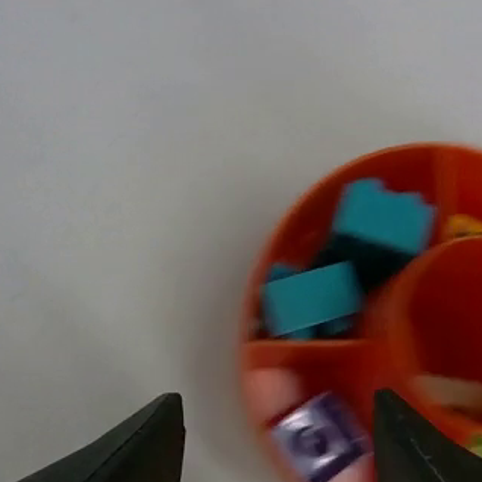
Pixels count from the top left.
Say the depth of the purple brick seen at (x=320, y=437).
(1) 143 mm
(2) 209 mm
(3) 306 mm
(4) 98 mm
Answer: 2
Would you say the purple brick seen at (x=320, y=437) is wider than 60 mm?
(1) No
(2) Yes
Answer: 1
